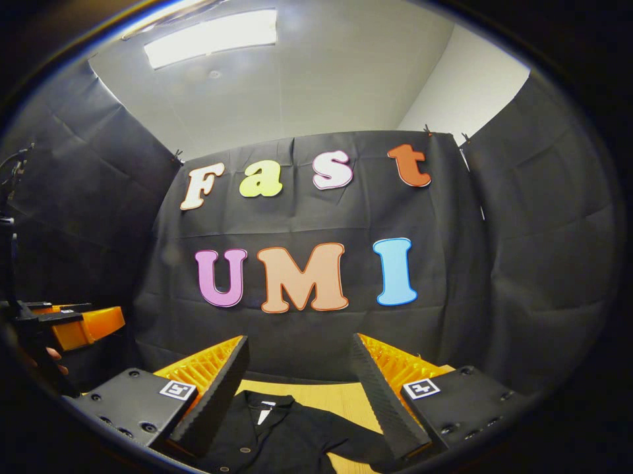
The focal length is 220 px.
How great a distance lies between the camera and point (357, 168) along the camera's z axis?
99.5cm

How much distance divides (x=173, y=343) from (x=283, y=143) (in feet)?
4.545

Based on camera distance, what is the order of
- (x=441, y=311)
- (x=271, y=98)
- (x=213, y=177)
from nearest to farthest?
(x=441, y=311) → (x=213, y=177) → (x=271, y=98)

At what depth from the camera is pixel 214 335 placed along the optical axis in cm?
79.7

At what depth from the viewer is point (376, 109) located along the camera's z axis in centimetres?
188.4

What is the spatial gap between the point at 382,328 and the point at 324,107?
86.15 inches

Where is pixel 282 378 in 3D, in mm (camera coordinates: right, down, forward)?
(-127, 656, 707)

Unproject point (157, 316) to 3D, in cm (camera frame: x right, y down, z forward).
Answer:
(-84.4, 46.3, 85.5)

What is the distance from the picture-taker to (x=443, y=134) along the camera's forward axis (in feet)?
3.301

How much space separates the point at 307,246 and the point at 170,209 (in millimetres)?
862

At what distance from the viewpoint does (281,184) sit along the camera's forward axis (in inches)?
40.59

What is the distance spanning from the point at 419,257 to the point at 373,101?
194.7cm

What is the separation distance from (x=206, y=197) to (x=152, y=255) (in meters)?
0.487

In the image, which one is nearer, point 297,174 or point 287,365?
point 287,365

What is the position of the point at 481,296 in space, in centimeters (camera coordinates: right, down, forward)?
(70.7, 25.6, 69.0)

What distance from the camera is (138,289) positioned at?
0.866 m

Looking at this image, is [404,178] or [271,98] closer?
[404,178]

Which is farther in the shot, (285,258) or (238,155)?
(238,155)

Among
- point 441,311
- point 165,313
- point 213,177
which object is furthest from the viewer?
point 213,177

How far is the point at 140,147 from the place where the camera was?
781 mm

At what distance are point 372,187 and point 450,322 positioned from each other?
0.734 metres

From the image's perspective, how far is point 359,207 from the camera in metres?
0.921

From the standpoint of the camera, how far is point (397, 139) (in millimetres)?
1036
